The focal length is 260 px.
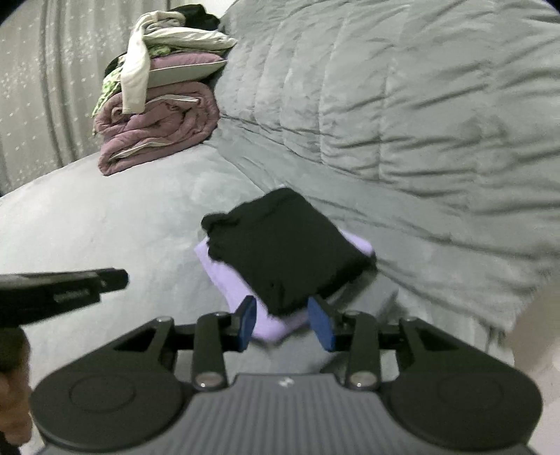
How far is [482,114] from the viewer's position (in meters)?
0.175

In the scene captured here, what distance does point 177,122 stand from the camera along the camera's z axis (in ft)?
2.927

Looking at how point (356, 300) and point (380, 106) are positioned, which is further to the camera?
point (380, 106)

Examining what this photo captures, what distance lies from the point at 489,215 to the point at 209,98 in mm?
1012

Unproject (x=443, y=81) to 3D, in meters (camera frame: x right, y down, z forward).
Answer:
(0.167, -0.169, 0.198)

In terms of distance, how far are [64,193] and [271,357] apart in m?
1.011

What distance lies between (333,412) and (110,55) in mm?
2811

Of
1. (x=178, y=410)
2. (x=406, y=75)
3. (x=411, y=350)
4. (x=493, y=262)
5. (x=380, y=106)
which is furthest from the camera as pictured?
(x=380, y=106)

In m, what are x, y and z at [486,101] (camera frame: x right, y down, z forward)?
(0.194, -0.134, 0.166)

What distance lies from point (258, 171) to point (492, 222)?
0.474 metres

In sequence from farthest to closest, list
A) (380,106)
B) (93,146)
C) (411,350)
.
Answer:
(93,146) > (380,106) > (411,350)

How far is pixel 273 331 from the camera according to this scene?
0.720 ft

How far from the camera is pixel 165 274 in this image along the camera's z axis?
35.3 cm

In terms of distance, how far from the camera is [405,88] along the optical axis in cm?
24.3

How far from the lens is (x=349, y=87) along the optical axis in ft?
1.057

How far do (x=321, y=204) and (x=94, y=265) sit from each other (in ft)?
1.355

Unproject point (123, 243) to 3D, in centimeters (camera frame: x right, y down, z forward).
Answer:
(-30.9, 0.4, 42.6)

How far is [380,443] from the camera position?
0.034 metres

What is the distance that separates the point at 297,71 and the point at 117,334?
53.8 centimetres

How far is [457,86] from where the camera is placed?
186 millimetres

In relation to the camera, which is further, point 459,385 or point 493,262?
point 493,262

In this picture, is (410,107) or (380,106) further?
(380,106)

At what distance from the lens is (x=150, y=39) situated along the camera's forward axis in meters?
0.649
